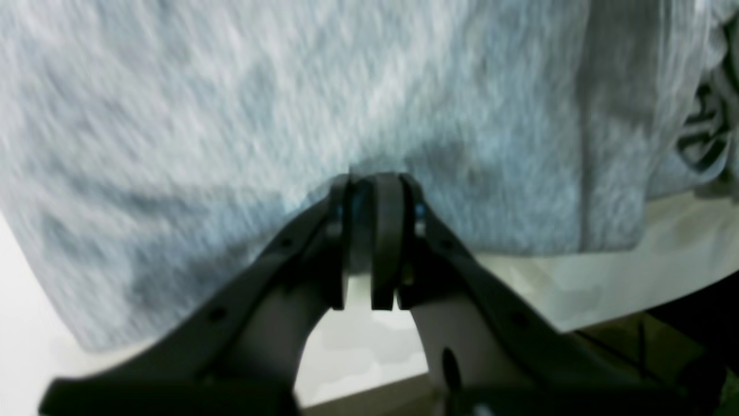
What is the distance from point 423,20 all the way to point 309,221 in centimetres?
8.2

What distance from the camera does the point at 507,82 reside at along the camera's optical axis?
0.409 ft

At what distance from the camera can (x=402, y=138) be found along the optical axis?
12.6 centimetres

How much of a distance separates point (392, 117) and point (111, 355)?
0.565ft

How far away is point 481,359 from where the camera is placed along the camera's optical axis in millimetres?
64

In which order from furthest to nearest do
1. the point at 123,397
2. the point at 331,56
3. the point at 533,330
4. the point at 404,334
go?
the point at 404,334
the point at 331,56
the point at 533,330
the point at 123,397

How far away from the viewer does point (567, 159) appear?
133 mm

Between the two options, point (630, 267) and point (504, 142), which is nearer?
point (504, 142)

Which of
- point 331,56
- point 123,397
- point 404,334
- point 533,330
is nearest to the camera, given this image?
point 123,397

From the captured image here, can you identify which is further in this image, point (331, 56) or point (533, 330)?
point (331, 56)

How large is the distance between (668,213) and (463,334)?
0.615 ft

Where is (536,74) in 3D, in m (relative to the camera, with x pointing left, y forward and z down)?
(-0.063, 0.123, -0.054)

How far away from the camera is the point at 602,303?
19.2 cm

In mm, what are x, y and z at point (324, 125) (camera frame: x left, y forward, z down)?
(20, 124, -34)

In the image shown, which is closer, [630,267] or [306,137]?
[306,137]

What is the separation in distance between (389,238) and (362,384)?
129 mm

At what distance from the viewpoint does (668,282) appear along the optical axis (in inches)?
7.68

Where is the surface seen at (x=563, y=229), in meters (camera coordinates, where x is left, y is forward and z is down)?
(-0.082, 0.136, 0.008)

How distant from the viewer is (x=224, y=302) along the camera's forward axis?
6.4 cm

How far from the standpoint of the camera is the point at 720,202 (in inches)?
7.21

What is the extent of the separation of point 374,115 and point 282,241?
6.3cm

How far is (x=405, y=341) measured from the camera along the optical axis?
17.6 centimetres

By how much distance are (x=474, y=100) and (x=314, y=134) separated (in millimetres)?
66
